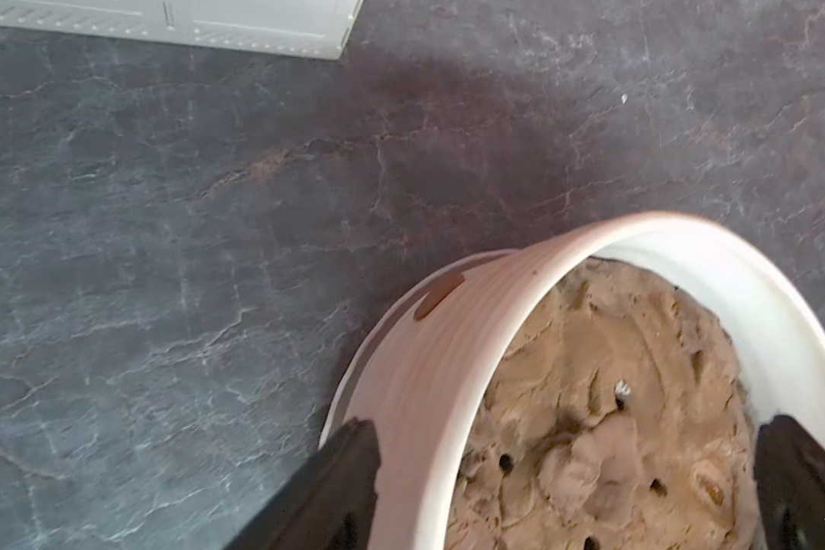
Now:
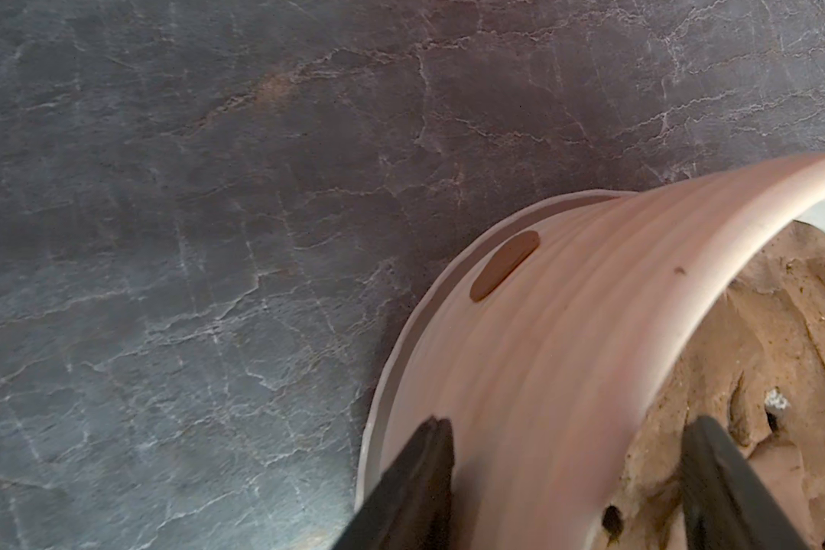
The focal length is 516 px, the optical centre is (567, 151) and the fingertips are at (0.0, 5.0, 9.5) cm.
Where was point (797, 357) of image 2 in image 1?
[638, 359]
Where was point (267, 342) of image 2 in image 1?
[245, 365]
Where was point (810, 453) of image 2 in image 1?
[643, 423]
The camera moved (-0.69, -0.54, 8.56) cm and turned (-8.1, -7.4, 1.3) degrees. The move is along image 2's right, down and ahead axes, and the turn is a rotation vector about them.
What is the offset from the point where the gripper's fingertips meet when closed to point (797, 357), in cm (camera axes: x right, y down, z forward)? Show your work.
Match in image 1: (638, 359)
Lens distortion: small
With the camera's turn undone = (638, 359) rotated by (8.1, 7.4, -1.3) degrees = (707, 280)
Disparity in x = 707 - 797 = -90 px
Pixels from centre = 707 - 567 = 140 px
Depth = (focal length × move right - pixels from centre × move ahead) / disparity = (516 × (-0.69) - 140 × 8.56) / (-90) = (-356.04 - 1198.4) / (-90) = -1554.44 / (-90) = 17.3 cm
Right of the camera ≈ 7.7 cm
Down from the camera ≈ 6.5 cm
Offset = (right, down, depth) - fingertips = (7.7, 6.5, 17.3) - (0.0, 5.0, 9.5) = (7.7, 1.5, 7.8) cm
Is that point where the fingertips would close? no
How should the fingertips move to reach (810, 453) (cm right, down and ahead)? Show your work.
Match in image 1: (643, 423)
Lens distortion: small
With the camera's turn undone = (643, 423) rotated by (8.1, 7.4, -1.3) degrees = (711, 339)
Disparity in y = 339 - 453 = -114 px
Pixels from centre = 339 - 151 = 188 px
Depth = (focal length × move down - pixels from centre × move ahead) / disparity = (516 × (-0.54) - 188 × 8.56) / (-114) = (-278.64 - 1609.28) / (-114) = -1887.92 / (-114) = 16.6 cm
Right of the camera ≈ 7.8 cm
Down from the camera ≈ 9.1 cm
Offset = (right, down, depth) - fingertips = (7.8, 9.1, 16.6) - (0.0, 5.0, 9.5) = (7.8, 4.1, 7.1) cm
Is that point where the fingertips would close? no
